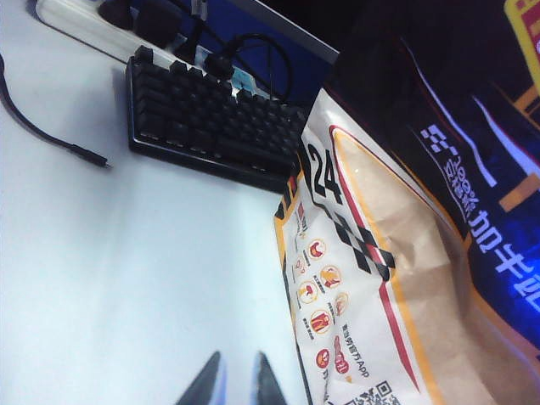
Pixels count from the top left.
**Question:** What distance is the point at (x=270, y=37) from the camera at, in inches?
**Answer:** About 20.3 inches from the camera.

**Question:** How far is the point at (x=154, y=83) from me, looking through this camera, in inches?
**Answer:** Roughly 15.4 inches from the viewpoint.

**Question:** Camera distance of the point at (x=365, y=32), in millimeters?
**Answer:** 265 millimeters, roughly.

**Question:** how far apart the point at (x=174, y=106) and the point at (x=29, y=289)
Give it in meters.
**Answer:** Straight line: 0.224 meters.

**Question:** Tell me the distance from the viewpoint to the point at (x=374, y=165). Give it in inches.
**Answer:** Around 10.9 inches.

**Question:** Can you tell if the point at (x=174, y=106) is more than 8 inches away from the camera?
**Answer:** Yep.

